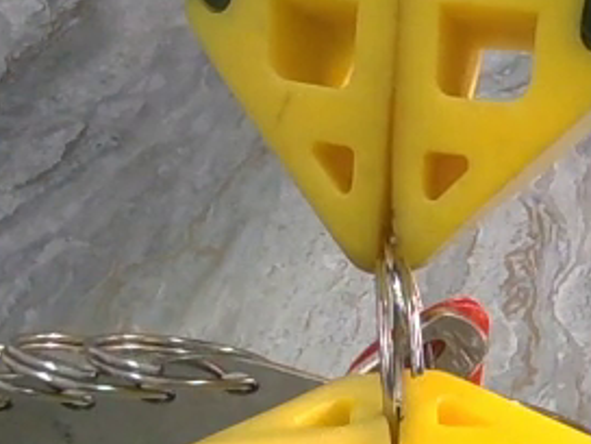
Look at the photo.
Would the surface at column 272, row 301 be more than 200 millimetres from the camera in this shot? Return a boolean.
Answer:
true
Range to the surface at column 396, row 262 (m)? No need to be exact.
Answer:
It's 0.10 metres away.
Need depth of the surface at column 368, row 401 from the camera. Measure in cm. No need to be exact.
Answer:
Close to 9 centimetres.
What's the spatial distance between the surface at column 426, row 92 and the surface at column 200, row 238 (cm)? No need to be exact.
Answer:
I'd say 24 centimetres.
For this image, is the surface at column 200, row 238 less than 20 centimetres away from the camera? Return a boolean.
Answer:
false
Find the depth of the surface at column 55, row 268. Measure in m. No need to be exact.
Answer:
Estimated at 0.32 metres.
